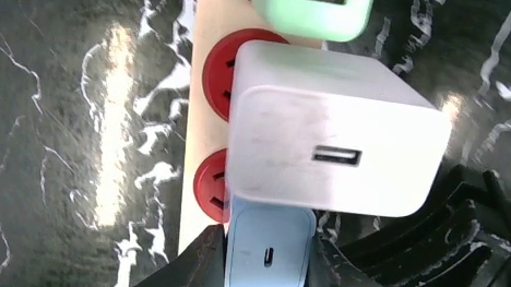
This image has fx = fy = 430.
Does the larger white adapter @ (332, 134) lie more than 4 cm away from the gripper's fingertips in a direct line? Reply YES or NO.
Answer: YES
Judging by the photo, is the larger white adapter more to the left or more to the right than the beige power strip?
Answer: right
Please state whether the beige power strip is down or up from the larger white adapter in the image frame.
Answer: up
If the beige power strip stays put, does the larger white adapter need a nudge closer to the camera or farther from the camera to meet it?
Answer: farther
